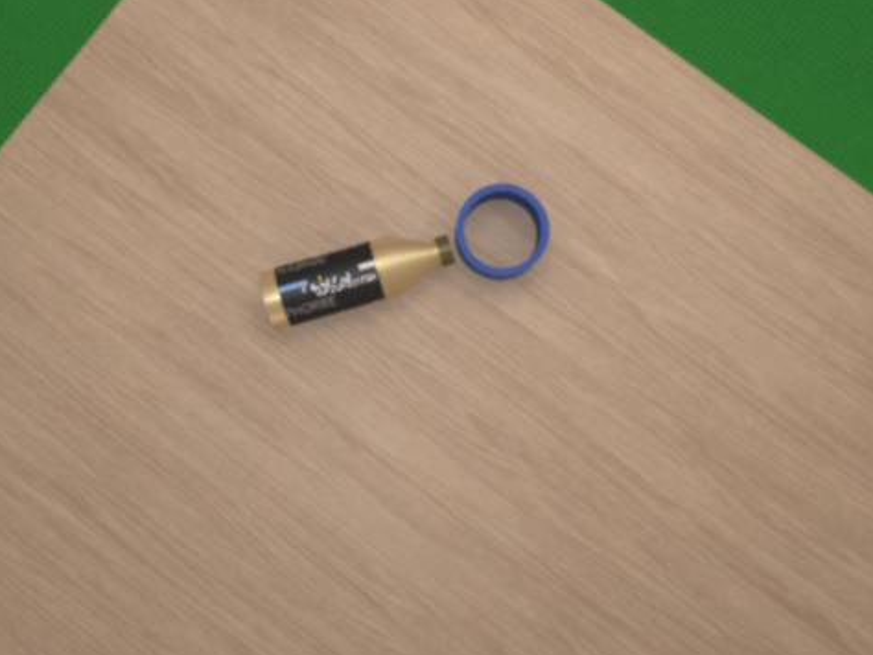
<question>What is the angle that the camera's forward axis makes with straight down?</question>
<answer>3°</answer>
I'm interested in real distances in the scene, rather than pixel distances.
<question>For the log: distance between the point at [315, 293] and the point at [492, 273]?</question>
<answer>17.2 centimetres</answer>
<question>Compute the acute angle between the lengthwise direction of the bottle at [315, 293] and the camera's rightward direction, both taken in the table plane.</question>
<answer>16°</answer>
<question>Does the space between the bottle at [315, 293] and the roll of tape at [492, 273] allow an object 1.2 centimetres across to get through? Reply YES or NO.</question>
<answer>NO</answer>
